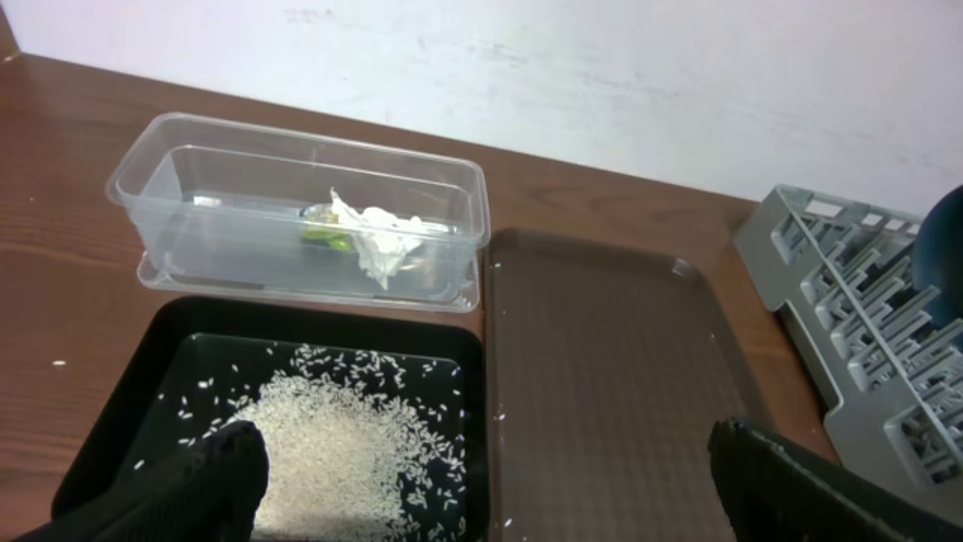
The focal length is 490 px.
14cm forward along the gripper axis — would that still leave it short of the black tray near (161, 369)? True or false? True
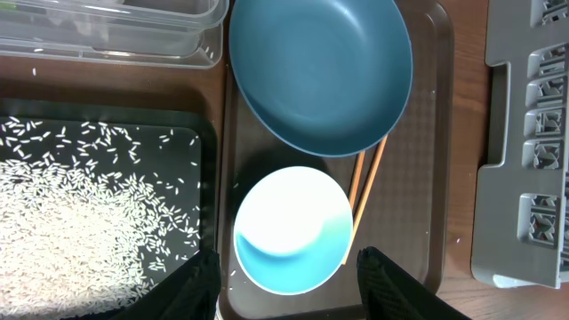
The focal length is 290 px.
9cm forward along the gripper axis — would that still leave it short of the bowl near (293, 220)? True or false? True
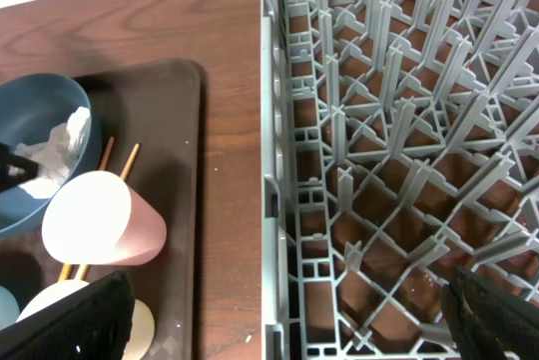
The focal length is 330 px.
27cm forward along the gripper axis — would that still leave it short of the pink cup near (103, 226)? True or false? False
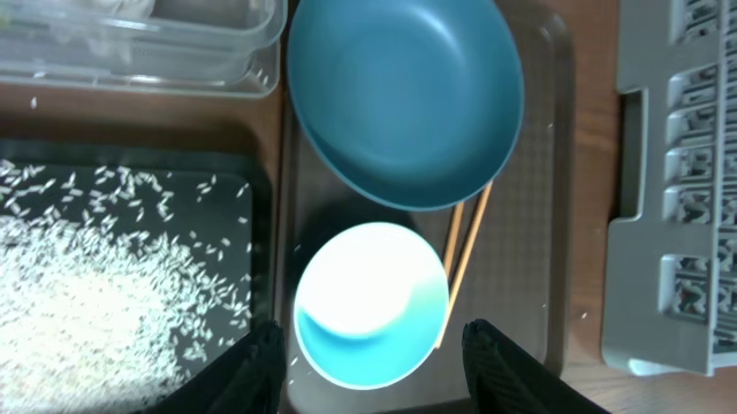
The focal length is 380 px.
9cm forward along the gripper axis — would that still leave it short of the bowl near (372, 289)? True or false? True
